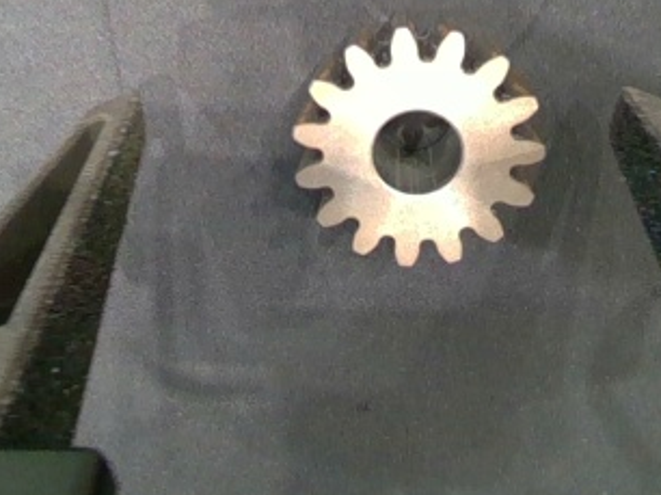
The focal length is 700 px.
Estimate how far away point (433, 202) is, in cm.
11.8
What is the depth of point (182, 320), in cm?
16.3
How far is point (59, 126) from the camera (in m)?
0.150
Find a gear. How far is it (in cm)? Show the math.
Pixel: (422, 150)
Endpoints: (393, 240), (447, 33)
Apparent size = √((447 - 393)² + (240 - 33)²) = 214 px
Real size ≈ 3.6 cm
Distance = focal length × real size / apparent size = 700 × 3.6 / 214 = 11.8 cm
